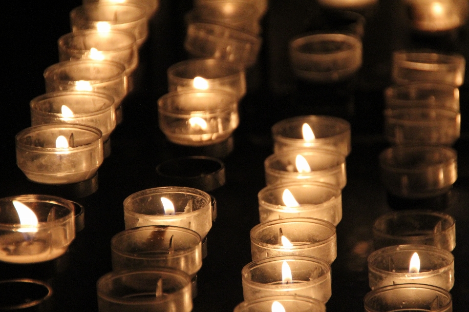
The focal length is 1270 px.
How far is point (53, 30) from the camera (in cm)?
74.7
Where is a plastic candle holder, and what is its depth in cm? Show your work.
Position in the image: (299, 283)
Endpoints: (242, 278), (330, 278)
Size in the image = 330 - 242 = 88 px
Physical size: about 3.9 cm
Distance = focal length * physical size / size in the image = 1270 * 3.9 / 88 = 56.3 cm
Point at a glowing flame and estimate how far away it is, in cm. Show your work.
Position in the image: (26, 217)
Endpoints: (17, 200), (33, 231)
Size in the image = sqrt((33 - 17)^2 + (231 - 200)^2) = 35 px
Physical size: about 1.5 cm
Distance = focal length * physical size / size in the image = 1270 * 1.5 / 35 = 54.4 cm
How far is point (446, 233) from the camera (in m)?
0.632
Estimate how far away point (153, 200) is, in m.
0.612
